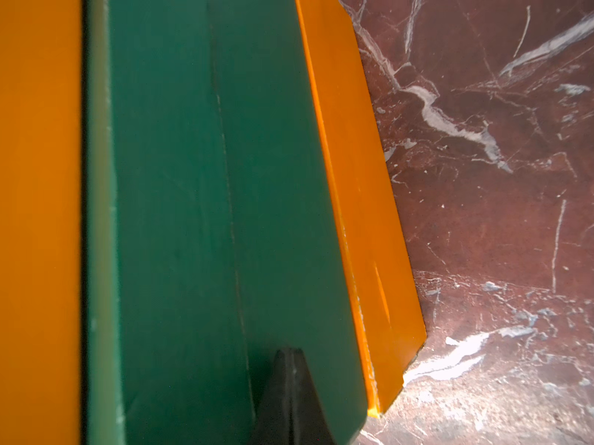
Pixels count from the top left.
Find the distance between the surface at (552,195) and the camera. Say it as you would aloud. Eighteen centimetres
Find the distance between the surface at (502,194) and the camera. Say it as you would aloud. Twenty centimetres
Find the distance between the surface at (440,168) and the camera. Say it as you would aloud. Twenty-three centimetres
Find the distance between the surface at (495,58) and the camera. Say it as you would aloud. Twenty-one centimetres
